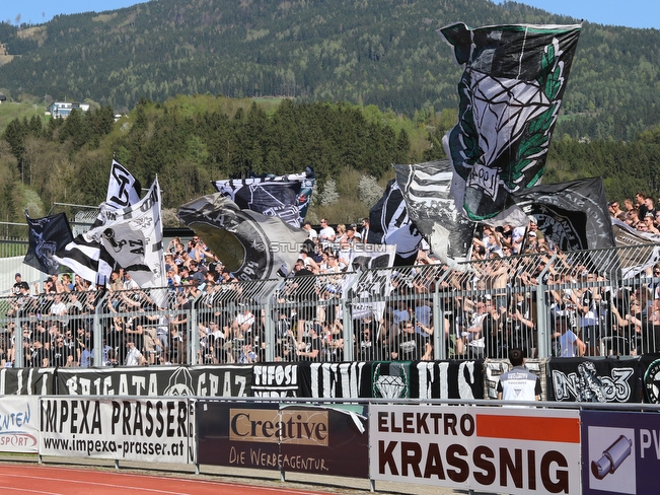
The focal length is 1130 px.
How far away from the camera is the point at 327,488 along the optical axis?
15.4 meters

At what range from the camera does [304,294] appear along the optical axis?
17685 millimetres

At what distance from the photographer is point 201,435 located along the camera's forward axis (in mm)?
17253

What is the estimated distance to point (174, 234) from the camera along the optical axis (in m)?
43.4

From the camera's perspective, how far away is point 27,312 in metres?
21.7

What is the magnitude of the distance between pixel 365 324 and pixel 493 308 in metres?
2.46

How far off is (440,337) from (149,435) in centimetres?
514

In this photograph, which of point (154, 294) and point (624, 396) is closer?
point (624, 396)

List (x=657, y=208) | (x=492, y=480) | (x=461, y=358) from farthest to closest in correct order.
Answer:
(x=657, y=208) > (x=461, y=358) > (x=492, y=480)

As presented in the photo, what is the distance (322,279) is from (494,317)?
3.18 meters

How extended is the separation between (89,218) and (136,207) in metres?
24.1

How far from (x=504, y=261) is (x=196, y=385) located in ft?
20.8

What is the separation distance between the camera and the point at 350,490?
15.1 m

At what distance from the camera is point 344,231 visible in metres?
25.8

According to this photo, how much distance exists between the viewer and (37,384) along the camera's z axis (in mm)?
21338

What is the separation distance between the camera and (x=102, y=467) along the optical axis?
19.0m

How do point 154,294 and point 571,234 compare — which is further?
point 154,294

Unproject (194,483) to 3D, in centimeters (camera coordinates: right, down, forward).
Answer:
(-198, 344, 1652)

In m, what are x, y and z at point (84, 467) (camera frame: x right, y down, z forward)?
(-4.17, 3.73, 19.21)

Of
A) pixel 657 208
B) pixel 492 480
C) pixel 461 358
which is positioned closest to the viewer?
pixel 492 480

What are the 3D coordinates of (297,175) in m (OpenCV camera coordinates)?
(-0.69, -1.51, 23.92)

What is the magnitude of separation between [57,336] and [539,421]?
11700 millimetres

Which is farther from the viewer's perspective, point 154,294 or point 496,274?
point 154,294
